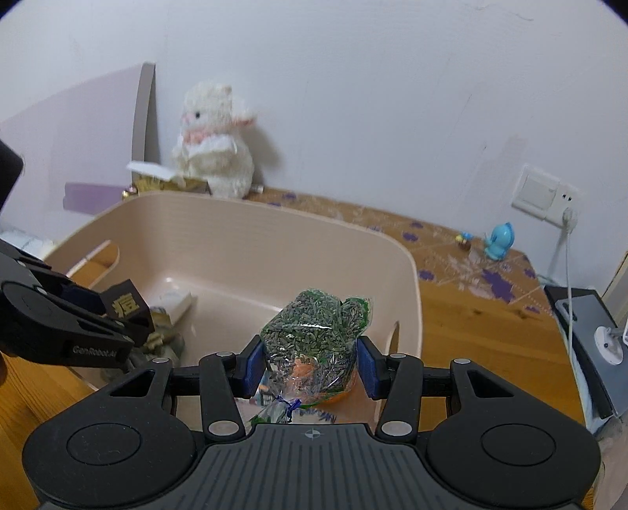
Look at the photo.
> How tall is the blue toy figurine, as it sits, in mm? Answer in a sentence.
Its top is 64mm up.
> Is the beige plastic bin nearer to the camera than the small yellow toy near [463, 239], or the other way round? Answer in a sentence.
The nearer one is the beige plastic bin.
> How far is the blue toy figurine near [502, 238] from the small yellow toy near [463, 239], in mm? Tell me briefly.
Around 73mm, point to point.
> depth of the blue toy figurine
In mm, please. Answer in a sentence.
The depth is 431mm.
